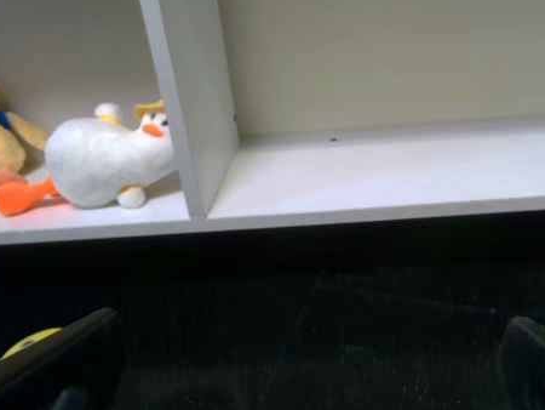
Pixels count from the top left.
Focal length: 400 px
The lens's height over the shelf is 16.2 cm.
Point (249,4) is 14.5 cm above the shelf.
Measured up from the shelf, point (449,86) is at 4.4 cm.
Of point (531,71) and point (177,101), point (531,71) is lower.
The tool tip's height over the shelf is 8.7 cm.
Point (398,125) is 0.0 cm above the shelf.
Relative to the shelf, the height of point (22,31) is 13.6 cm.
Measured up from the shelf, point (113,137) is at 6.2 cm.
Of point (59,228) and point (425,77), point (59,228) is lower.
